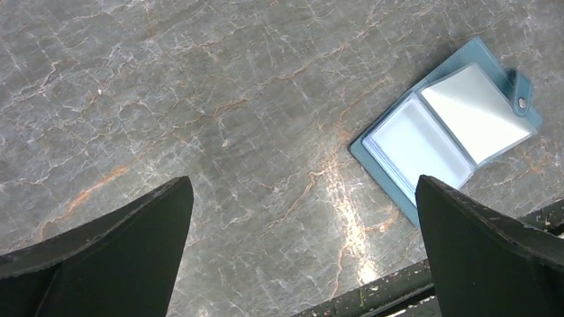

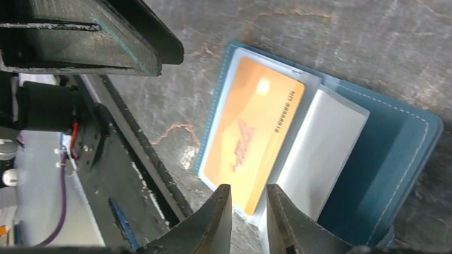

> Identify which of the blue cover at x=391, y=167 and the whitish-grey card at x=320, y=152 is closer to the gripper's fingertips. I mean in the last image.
whitish-grey card
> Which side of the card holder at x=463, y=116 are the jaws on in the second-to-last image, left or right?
left
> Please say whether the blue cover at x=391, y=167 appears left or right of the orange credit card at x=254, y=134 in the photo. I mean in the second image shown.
right
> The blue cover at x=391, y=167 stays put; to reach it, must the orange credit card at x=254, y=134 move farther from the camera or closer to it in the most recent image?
closer
